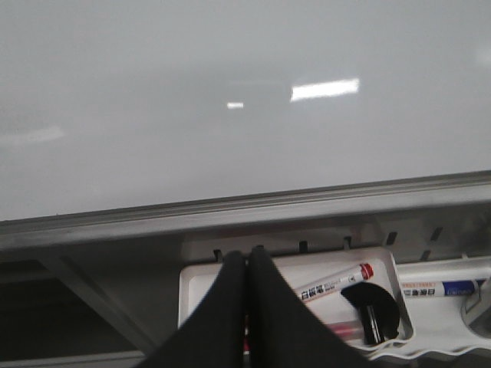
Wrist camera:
[request] Is a left pan the correct fix for the marker located at (326,285) being off-centre?
[reply] no
[request] Measured horizontally, which side edge of the photo is a longer distance from the marker located at (326,285): right or left?
[reply] left
